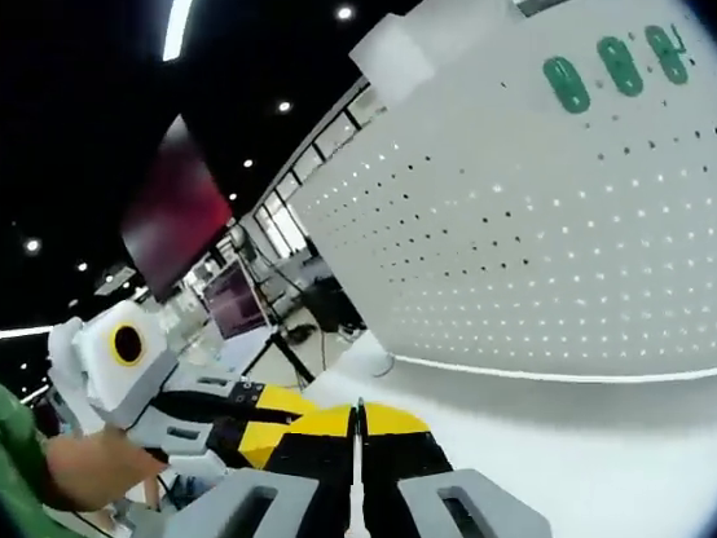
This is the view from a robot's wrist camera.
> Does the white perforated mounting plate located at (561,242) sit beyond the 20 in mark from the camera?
No.
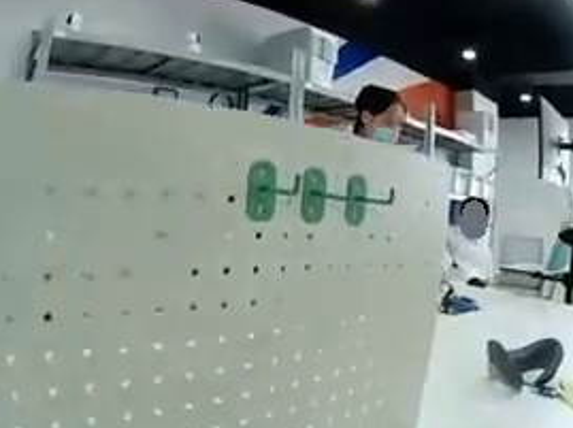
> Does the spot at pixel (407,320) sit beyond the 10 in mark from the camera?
Yes.
